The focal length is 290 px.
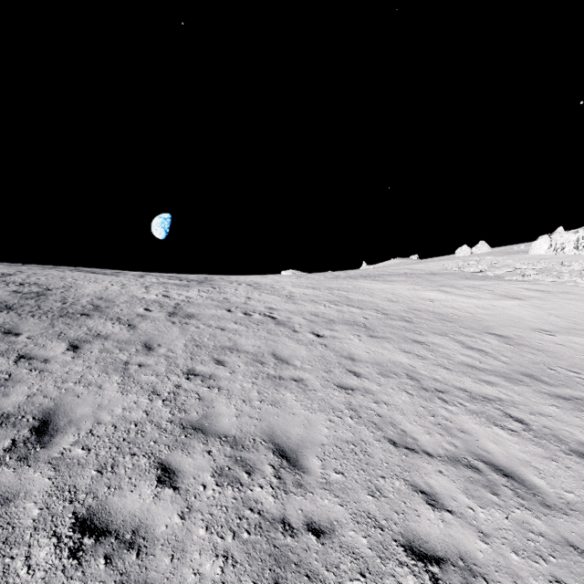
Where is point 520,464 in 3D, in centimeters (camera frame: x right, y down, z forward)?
(449, 338, 573)

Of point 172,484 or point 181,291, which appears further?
point 181,291

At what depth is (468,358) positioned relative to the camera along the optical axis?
35.8 ft

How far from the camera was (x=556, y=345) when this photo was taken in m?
12.6

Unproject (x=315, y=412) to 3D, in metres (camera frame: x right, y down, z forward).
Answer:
(0.52, 2.72, 6.58)

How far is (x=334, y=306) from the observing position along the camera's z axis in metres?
17.7

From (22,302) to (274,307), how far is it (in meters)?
11.2

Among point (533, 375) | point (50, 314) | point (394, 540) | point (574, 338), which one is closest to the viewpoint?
point (394, 540)

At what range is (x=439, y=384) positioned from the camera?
8695 mm

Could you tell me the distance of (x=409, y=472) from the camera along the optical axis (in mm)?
5164

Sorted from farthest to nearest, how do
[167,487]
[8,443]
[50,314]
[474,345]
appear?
[474,345], [50,314], [8,443], [167,487]

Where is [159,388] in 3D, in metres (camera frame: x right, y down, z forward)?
(-3.09, 2.24, 6.79)

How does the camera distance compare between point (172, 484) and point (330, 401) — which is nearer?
point (172, 484)

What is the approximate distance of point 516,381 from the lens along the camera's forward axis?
30.5 feet

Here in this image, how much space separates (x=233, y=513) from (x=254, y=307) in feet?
41.0

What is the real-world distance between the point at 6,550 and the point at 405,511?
495cm

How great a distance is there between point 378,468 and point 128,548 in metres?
3.85

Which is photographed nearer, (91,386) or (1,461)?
(1,461)

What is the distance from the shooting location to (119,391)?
645cm

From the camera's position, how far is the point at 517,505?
477 centimetres

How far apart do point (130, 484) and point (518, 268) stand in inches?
1390

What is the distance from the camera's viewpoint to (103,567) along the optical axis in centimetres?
314

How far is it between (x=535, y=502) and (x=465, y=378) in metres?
4.71
